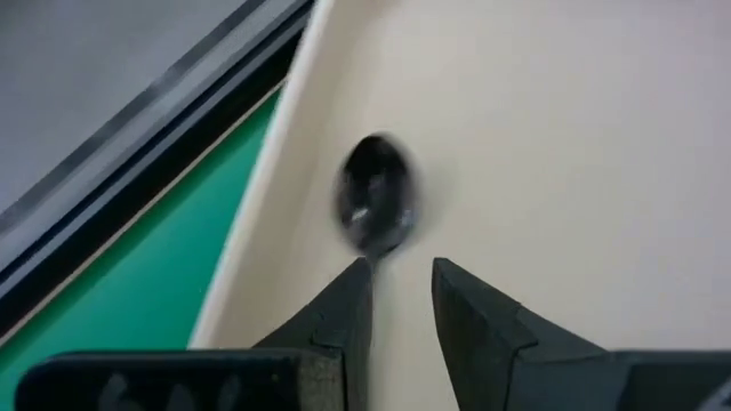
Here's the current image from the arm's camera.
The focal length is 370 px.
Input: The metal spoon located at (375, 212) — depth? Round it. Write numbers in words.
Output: seventeen centimetres
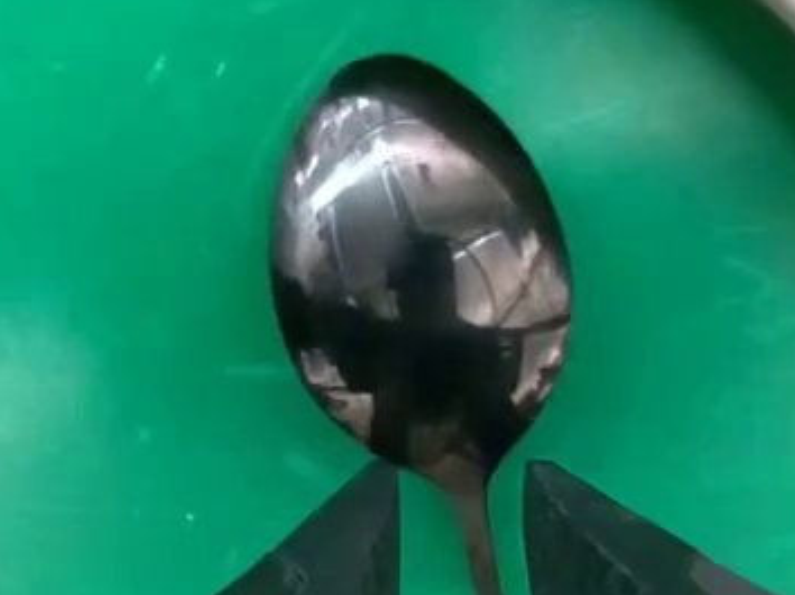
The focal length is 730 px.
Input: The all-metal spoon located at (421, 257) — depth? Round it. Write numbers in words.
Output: nine centimetres
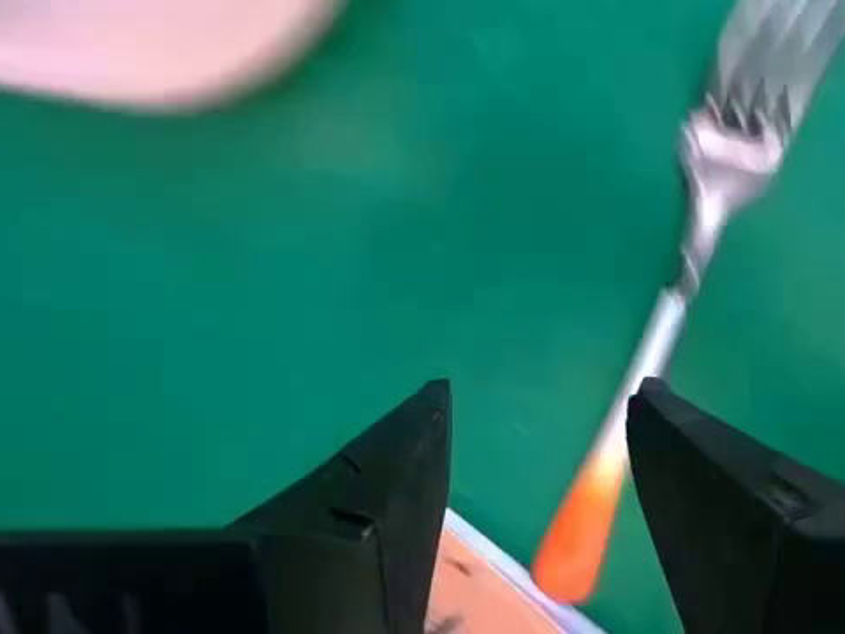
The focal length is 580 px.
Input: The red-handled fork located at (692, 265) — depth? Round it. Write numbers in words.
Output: sixteen centimetres
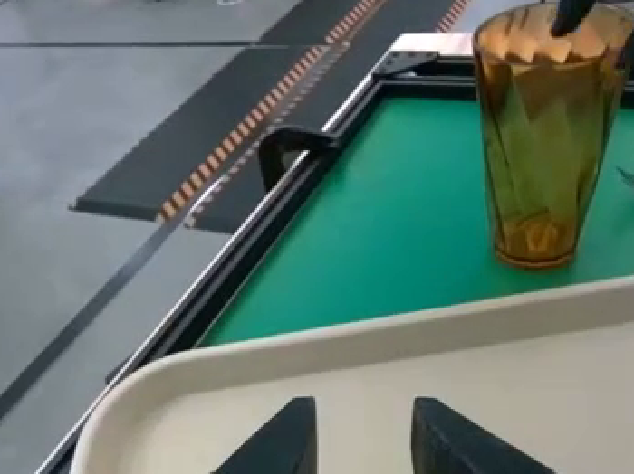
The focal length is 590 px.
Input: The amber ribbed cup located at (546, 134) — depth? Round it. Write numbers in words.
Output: thirty-four centimetres
